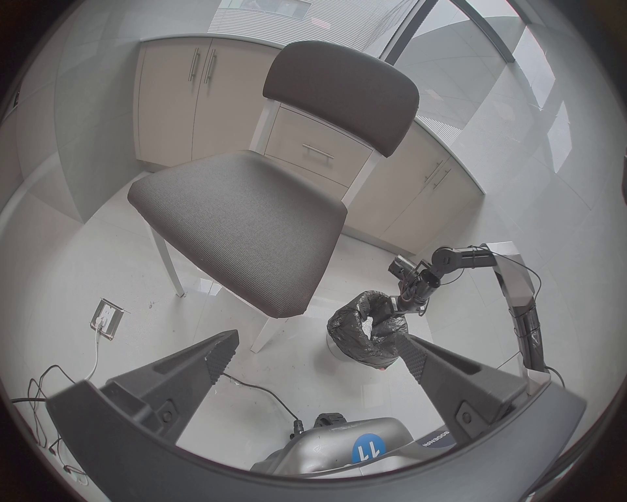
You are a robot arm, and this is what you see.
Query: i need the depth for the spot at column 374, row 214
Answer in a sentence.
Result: In this image, the depth of the spot at column 374, row 214 is roughly 96.6 centimeters.
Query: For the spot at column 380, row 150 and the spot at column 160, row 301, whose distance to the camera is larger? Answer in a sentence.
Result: In this photo, of the spot at column 380, row 150 and the spot at column 160, row 301, the more distant one is the spot at column 160, row 301.
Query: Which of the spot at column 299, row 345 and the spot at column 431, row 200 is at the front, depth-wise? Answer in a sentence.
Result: Comparing how far the spot at column 299, row 345 and the spot at column 431, row 200 are from the camera, the nearer is the spot at column 299, row 345.
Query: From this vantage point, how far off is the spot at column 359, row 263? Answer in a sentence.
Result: Measured from the camera, the spot at column 359, row 263 is 104.0 centimeters away.
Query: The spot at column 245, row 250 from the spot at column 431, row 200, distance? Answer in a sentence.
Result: The spot at column 431, row 200 lies at a distance from the spot at column 245, row 250 of about 106.0 centimeters.
